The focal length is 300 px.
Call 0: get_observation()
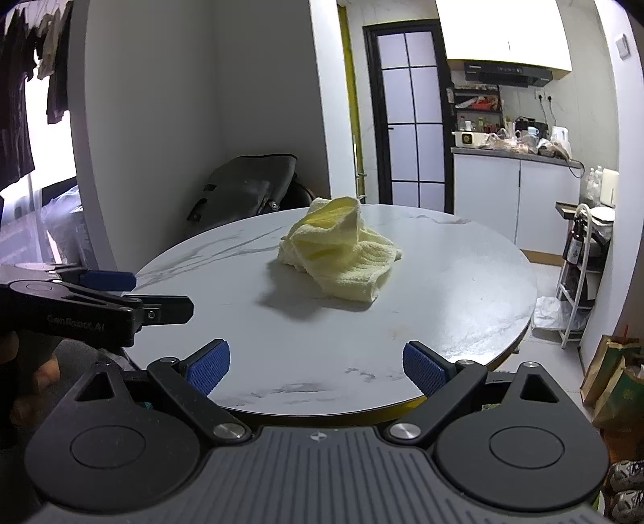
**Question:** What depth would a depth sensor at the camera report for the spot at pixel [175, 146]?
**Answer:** 955 millimeters.

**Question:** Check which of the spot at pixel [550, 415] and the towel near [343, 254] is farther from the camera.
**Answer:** The towel near [343, 254].

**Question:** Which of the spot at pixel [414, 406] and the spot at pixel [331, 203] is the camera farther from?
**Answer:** The spot at pixel [331, 203].

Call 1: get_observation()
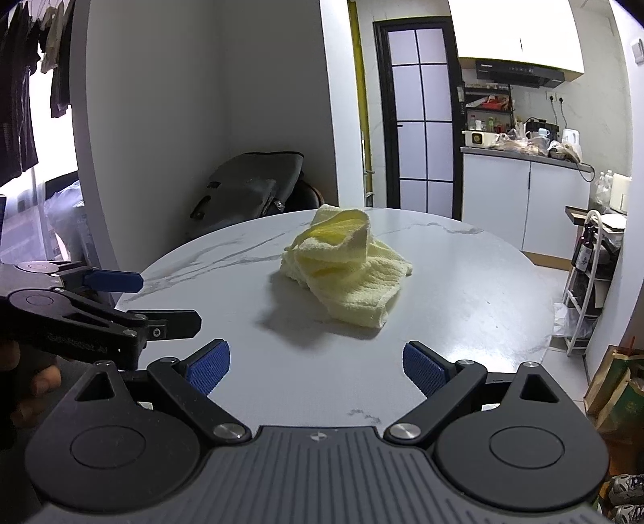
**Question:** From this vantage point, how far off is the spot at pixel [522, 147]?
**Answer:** 1539 millimeters.

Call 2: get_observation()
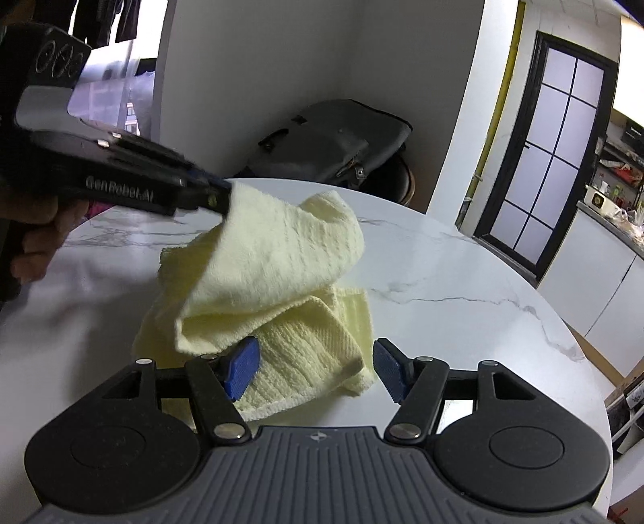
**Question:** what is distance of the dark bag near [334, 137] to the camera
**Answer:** 731 millimeters.

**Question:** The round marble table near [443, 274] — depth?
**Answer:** 306 millimeters.

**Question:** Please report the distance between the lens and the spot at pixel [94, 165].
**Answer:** 93 millimeters.

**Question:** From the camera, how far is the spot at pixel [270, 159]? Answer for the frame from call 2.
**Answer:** 792 millimeters.

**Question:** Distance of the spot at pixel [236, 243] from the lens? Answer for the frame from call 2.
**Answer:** 121 millimeters.

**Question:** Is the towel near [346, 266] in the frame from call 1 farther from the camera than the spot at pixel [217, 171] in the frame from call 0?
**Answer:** No.

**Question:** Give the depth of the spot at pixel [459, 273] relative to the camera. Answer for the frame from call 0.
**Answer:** 311 millimeters.

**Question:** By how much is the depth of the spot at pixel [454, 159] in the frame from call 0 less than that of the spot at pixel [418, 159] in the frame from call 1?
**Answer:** 607 millimeters.

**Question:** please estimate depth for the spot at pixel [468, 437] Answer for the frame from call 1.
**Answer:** 51 millimeters.

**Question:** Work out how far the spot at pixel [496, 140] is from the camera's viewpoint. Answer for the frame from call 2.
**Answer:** 1913 millimeters.

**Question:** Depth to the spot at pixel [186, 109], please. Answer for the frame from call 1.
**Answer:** 917 millimeters.

